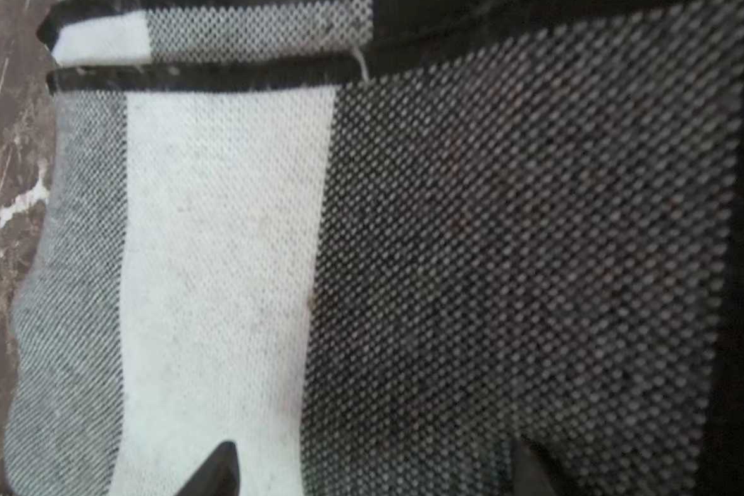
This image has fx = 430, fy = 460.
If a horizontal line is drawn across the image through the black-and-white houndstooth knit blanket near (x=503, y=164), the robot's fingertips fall below it.
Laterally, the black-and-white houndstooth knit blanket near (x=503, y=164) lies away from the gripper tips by 0.027 m right.
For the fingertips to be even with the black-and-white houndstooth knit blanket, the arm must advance 0.025 m.
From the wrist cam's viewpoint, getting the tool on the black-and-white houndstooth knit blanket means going up.
